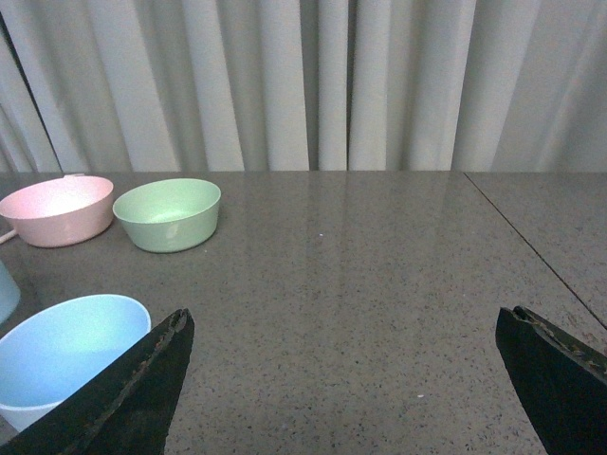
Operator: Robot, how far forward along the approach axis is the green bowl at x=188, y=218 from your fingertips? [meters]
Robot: Around 0.271 meters to go.
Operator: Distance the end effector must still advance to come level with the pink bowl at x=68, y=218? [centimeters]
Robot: Approximately 28.5 centimeters.
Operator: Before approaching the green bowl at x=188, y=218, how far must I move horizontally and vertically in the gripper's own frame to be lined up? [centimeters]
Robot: It's 12.9 centimeters to the left and 11.5 centimeters down.
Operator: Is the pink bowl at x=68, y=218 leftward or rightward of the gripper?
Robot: Left, judging by the image.
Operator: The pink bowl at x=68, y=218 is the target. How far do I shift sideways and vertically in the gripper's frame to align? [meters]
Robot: To line the gripper up with the pink bowl at x=68, y=218 in its own frame, it should move 0.266 meters to the left and 0.123 meters down.
